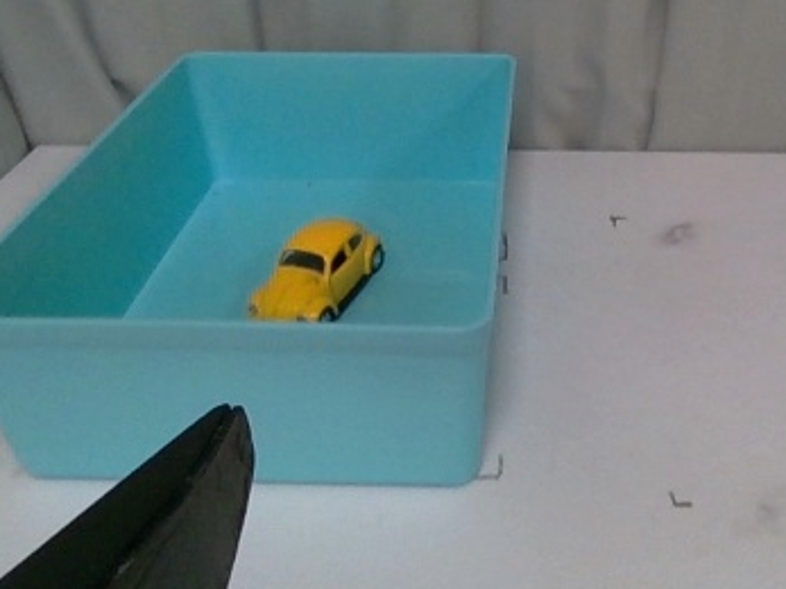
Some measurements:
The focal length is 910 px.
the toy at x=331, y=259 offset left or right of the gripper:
4.4 in to the left.
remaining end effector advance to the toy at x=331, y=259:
13.7 in.
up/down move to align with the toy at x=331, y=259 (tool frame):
7.9 in down.
